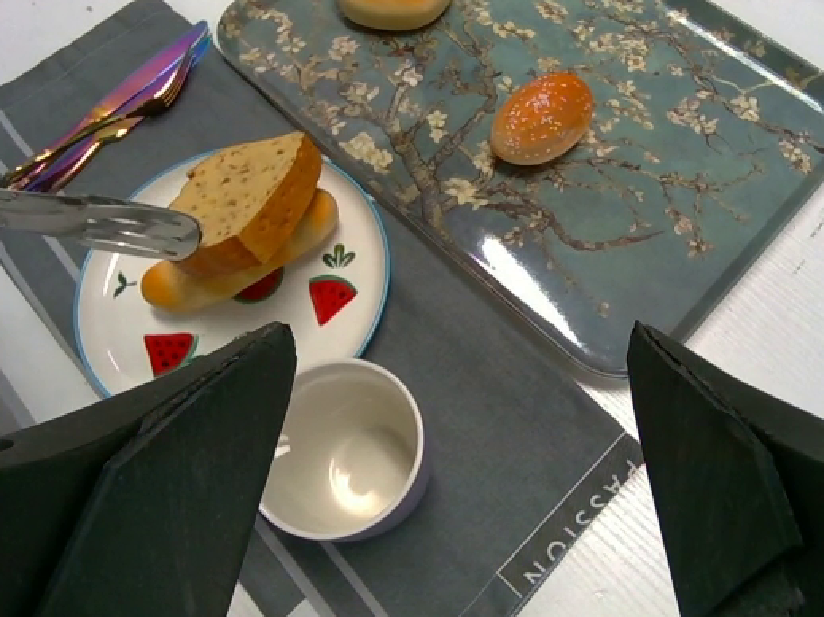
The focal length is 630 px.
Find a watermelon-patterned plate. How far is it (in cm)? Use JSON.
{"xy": [330, 296], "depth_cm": 41.4}
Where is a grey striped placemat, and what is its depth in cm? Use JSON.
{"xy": [530, 458], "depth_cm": 37.1}
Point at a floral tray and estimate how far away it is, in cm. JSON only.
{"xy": [718, 132], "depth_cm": 47.1}
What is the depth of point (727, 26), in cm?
50.8
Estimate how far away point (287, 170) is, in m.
0.357
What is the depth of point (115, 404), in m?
0.092
